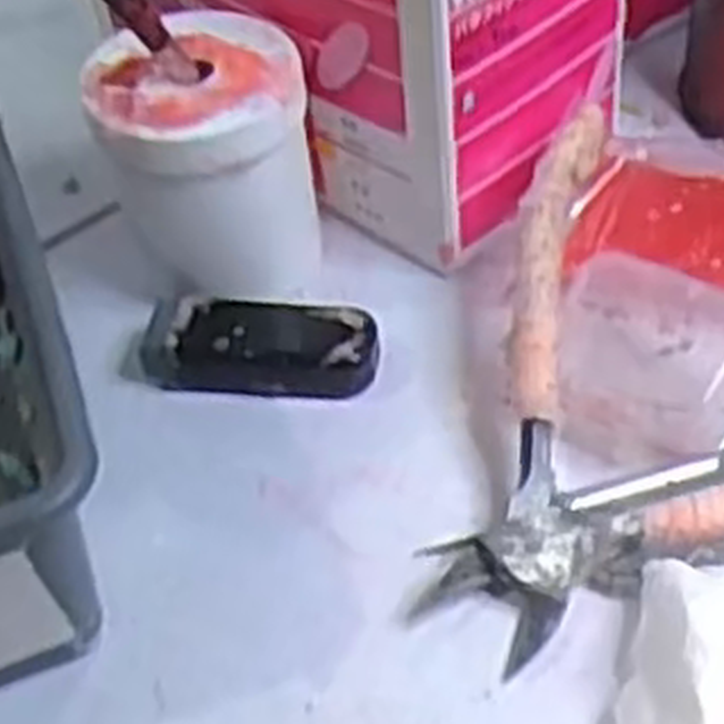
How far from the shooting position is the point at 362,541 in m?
0.337

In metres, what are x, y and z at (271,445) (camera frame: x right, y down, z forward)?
(-0.023, 0.022, 0.359)

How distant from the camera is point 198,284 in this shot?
0.384m

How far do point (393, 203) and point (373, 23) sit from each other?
5.8 cm

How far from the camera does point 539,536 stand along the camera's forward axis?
0.314 meters

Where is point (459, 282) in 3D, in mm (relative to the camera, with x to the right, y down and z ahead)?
(28, -23, 393)

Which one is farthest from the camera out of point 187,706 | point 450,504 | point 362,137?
point 362,137

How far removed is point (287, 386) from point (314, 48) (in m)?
0.091

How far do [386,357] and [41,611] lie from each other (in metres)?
0.121

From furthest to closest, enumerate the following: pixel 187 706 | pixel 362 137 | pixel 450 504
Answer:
1. pixel 362 137
2. pixel 450 504
3. pixel 187 706

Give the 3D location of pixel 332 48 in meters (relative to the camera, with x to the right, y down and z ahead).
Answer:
(-0.007, -0.083, 0.371)

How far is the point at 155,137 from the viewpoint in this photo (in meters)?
0.341

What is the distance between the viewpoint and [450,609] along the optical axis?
0.318 m

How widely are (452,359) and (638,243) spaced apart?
0.067 meters

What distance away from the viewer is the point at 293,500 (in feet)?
1.136

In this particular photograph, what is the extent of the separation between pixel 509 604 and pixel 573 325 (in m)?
0.077

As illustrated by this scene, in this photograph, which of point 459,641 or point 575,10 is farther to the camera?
point 575,10

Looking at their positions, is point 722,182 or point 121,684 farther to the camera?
point 722,182

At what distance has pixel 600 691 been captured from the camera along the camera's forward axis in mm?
301

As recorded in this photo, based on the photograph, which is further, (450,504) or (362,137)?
(362,137)

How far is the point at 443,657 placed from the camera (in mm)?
310

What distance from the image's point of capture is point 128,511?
345 mm
